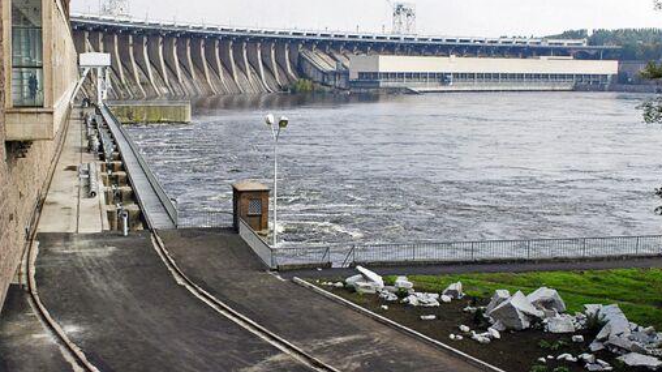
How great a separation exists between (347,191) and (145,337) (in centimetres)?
4736

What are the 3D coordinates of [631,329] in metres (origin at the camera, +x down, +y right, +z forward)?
(3.89, 8.16, 24.37)

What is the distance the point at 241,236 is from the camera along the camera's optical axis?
36327 millimetres

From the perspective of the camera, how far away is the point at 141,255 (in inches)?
1277

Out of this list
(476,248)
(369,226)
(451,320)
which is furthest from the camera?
(369,226)

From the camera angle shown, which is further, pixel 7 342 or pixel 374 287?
pixel 374 287

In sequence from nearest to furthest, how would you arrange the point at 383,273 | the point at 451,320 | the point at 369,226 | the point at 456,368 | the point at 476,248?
1. the point at 456,368
2. the point at 451,320
3. the point at 383,273
4. the point at 476,248
5. the point at 369,226

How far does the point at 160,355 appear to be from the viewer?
2168 centimetres

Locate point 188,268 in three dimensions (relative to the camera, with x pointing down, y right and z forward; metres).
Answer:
(2.83, -4.92, 30.83)

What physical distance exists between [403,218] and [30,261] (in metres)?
31.3

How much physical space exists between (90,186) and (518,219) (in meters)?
27.0

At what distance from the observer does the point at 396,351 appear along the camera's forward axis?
22768mm

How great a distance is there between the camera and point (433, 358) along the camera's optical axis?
22367 millimetres

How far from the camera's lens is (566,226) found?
56.0 m

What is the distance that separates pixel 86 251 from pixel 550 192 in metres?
46.4

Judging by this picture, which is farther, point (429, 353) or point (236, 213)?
point (236, 213)

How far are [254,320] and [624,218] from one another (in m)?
40.4

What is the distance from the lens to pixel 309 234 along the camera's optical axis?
5138 centimetres

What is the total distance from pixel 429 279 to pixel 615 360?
9.89 metres

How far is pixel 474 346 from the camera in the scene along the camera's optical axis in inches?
926

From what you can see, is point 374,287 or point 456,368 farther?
point 374,287

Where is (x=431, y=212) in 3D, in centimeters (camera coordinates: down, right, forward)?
(177, 685, 6065)

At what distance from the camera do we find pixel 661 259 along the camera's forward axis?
38.2m
